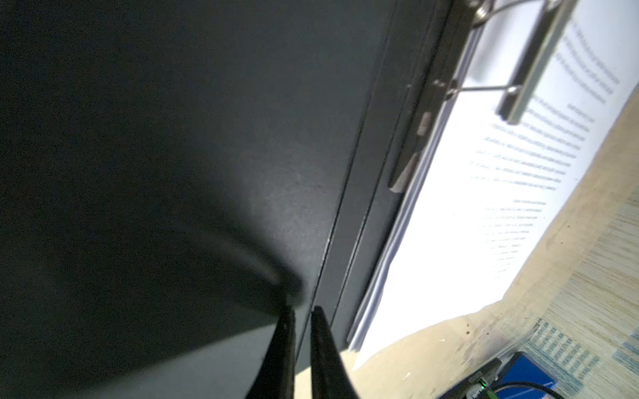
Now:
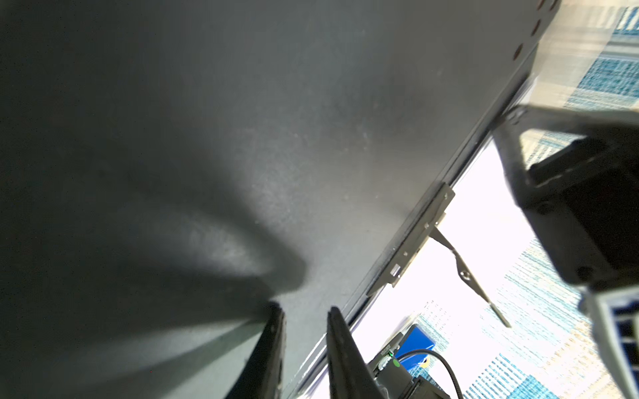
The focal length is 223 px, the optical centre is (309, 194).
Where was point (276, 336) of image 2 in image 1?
on the gripper
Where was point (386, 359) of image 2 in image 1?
[477, 389]
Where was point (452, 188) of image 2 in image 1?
hidden
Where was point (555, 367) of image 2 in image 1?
out of view
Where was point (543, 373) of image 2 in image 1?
out of view
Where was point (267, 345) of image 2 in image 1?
on the gripper
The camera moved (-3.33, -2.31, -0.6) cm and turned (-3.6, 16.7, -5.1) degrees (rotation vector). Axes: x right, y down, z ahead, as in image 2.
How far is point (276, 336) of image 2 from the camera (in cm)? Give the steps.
In image 1: it moves with the camera, so can't triangulate
Depth by eye ≈ 7.5 cm
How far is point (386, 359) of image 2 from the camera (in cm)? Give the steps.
In image 1: (477, 389)
Lens distortion: small, but non-square pixels can throw off triangulation
Depth by eye ≈ 47.9 cm
